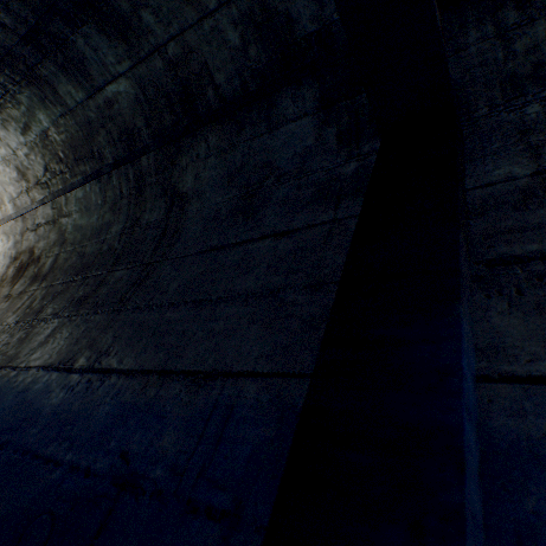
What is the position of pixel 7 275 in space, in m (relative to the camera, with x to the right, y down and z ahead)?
(-2.36, 0.02, 3.16)

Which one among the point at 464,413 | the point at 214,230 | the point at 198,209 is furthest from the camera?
the point at 198,209

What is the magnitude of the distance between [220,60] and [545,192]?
1590mm

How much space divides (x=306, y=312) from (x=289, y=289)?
0.47 ft

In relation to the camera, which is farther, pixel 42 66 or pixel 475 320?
pixel 42 66

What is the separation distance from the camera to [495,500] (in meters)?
0.60

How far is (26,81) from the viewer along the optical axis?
234 cm

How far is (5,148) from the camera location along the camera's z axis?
9.53 feet

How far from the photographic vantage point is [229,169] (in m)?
1.98

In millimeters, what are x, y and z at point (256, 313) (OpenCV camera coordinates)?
(-59, 128, 1219)

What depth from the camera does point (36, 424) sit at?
129cm

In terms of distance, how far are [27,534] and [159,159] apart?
1940mm

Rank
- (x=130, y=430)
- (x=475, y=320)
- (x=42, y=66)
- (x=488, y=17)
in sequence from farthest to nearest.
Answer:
(x=42, y=66) > (x=488, y=17) > (x=130, y=430) > (x=475, y=320)

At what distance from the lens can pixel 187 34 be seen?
1.91 m

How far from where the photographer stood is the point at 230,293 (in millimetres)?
1387

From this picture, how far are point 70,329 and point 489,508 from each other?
1785mm

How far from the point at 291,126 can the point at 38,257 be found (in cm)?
239

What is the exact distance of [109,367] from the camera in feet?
4.46

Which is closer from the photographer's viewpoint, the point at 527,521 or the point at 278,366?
the point at 527,521

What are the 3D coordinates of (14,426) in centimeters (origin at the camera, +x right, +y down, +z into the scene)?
(-96, 57, 134)

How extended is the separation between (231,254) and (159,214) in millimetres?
825

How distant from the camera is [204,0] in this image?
1.78 meters

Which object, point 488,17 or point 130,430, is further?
point 488,17
